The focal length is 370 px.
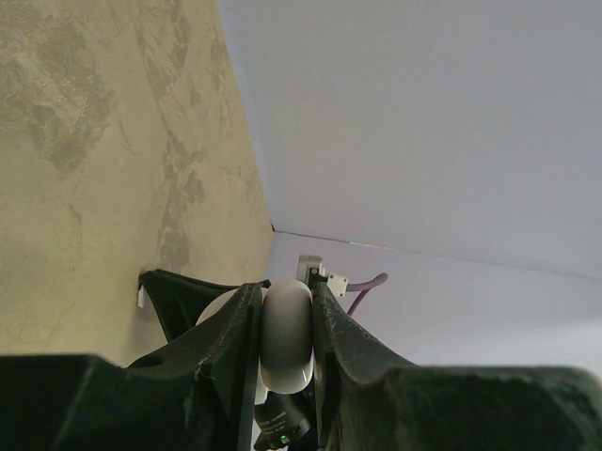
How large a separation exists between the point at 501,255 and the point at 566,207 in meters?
0.253

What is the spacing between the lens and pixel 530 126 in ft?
1.845

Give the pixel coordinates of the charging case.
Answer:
(287, 343)

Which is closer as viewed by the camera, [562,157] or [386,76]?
[386,76]

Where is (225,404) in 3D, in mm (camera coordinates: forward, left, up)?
(75, 17, -36)

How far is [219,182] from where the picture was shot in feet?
1.757

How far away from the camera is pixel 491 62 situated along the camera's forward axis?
0.477 meters

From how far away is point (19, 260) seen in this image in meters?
0.218

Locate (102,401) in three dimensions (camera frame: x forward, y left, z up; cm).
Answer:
(3.7, 2.0, -1.7)

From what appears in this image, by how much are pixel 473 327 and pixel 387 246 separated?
0.988 feet

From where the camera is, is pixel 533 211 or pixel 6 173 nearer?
pixel 6 173

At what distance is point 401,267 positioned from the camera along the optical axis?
1.007 m

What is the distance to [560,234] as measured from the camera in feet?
2.681

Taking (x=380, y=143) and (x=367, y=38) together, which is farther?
(x=380, y=143)

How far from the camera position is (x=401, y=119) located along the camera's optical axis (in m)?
0.595

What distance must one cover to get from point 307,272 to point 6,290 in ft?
0.723

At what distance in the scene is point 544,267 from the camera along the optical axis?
97.0 centimetres

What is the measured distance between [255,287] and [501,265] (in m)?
1.033
